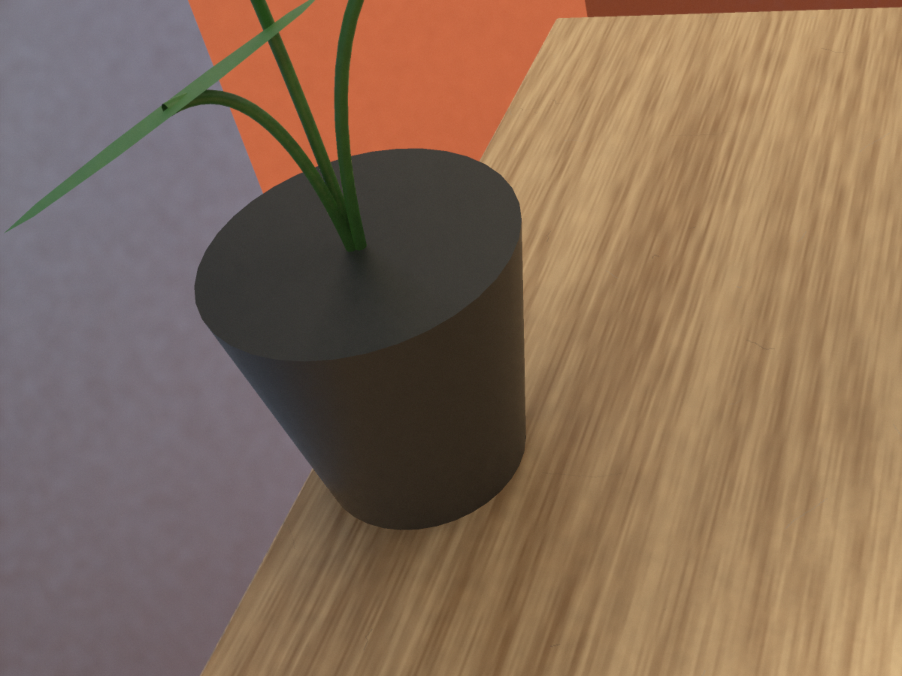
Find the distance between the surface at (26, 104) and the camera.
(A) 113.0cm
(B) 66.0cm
(B)
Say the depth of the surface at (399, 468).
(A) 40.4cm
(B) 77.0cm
(A)
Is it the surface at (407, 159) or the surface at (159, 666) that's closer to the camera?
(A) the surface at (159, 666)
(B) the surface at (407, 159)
(B)
